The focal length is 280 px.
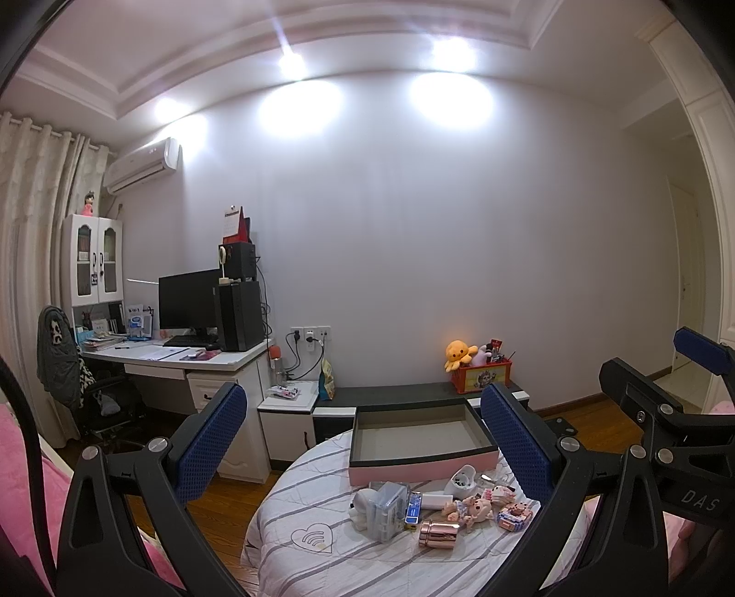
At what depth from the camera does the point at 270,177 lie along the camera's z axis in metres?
1.592

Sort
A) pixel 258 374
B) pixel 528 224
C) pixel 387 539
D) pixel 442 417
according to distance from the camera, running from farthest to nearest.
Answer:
pixel 528 224 → pixel 258 374 → pixel 442 417 → pixel 387 539

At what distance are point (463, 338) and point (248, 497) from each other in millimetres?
1491

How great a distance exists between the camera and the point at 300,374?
1650 mm

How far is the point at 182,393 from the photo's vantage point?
1.777 m

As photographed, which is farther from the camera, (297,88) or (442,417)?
(297,88)

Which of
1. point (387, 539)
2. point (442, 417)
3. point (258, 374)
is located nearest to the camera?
point (387, 539)

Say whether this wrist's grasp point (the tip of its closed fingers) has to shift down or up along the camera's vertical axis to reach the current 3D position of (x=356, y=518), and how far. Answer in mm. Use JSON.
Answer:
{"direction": "down", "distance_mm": 282}

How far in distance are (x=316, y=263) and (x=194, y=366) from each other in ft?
2.882

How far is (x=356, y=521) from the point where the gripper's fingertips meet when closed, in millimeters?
342

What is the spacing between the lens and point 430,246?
1566mm

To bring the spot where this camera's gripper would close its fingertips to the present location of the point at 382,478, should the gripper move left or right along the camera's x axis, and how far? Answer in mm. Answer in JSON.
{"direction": "right", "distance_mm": 38}

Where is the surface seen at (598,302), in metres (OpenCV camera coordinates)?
(1.715, 0.001, 1.511)

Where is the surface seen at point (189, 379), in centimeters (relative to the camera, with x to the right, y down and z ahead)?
(-83.0, 36.8, 114.8)

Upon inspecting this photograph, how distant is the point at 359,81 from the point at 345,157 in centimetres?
63.8

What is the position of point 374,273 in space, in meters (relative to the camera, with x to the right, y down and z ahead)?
(0.075, -0.162, 1.595)

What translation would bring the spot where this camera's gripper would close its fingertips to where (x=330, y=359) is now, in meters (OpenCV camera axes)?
(-0.179, 0.300, 1.518)

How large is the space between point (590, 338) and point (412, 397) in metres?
1.402

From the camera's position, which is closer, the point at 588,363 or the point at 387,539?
the point at 387,539

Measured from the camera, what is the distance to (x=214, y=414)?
8.5 centimetres

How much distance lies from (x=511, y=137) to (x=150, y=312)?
286.4 cm

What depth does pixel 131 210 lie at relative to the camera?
1.678m

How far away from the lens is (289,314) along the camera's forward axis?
164.1 cm

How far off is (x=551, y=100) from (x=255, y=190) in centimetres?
236.3

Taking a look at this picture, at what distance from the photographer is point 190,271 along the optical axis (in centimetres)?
167.0

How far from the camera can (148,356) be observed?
4.026 ft

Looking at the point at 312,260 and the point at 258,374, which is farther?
the point at 312,260
